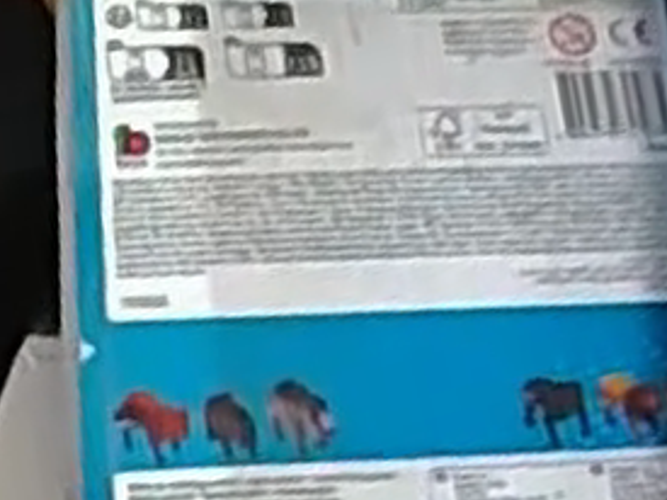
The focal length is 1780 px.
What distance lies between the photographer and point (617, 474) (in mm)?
381

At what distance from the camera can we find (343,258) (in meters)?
0.390

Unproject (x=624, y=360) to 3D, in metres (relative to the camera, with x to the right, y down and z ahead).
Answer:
(0.063, 0.024, 0.390)

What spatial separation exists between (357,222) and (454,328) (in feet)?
0.103

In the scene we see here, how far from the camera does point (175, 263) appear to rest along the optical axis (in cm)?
38.4

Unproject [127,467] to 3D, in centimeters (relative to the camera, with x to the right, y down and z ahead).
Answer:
(-4.2, 4.5, 36.7)

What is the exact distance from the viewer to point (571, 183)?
15.84 inches

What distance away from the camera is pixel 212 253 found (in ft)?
1.266

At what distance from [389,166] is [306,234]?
0.025m

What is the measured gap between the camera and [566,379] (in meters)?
0.387

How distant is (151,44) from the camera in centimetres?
40.1

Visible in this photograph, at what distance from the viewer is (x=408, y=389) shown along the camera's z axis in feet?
1.250

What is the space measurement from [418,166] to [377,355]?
0.147ft

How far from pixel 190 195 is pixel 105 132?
2.4 cm

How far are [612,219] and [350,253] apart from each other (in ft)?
0.197

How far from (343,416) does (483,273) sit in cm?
4.6

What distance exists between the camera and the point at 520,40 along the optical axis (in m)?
0.414

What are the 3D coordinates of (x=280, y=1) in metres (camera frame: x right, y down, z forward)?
(-0.012, -0.058, 0.410)
